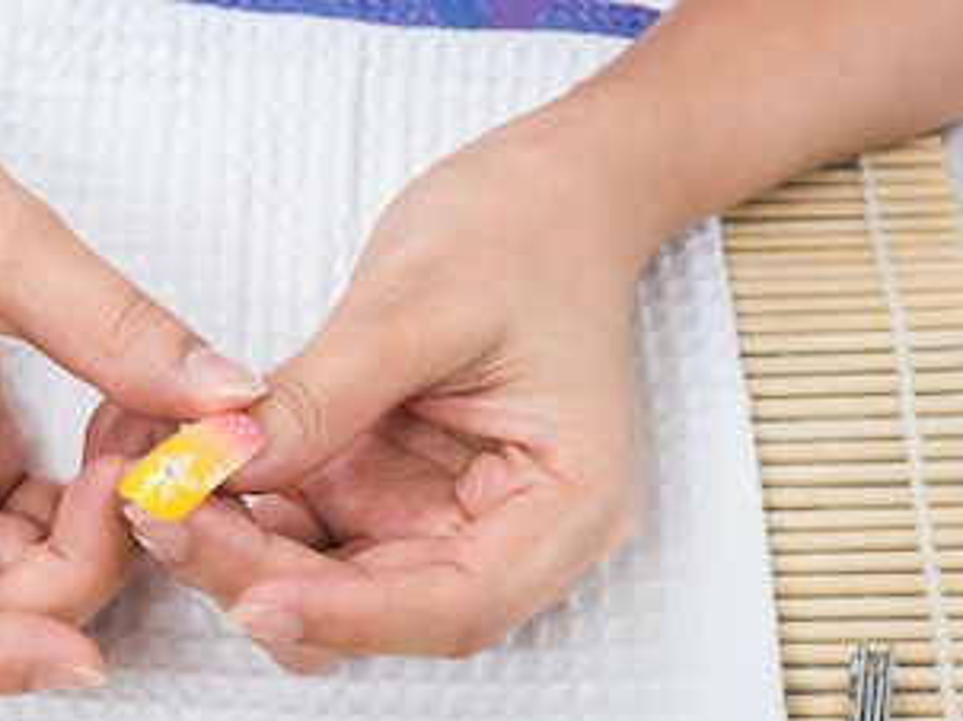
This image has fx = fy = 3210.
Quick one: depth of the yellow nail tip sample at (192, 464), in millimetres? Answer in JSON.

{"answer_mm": 605}

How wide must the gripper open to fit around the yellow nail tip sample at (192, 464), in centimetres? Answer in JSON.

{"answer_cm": 1.3}

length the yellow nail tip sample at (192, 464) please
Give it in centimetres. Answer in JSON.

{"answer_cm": 2.8}

